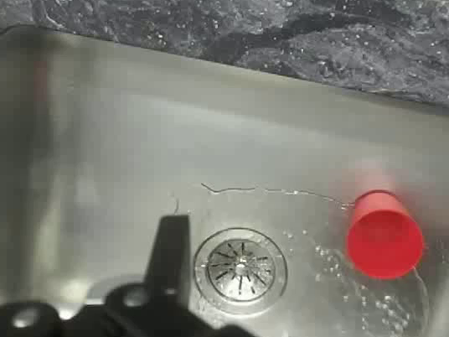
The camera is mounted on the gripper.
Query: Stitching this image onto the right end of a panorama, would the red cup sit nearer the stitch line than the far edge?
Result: no
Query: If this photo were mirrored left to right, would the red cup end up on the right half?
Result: no
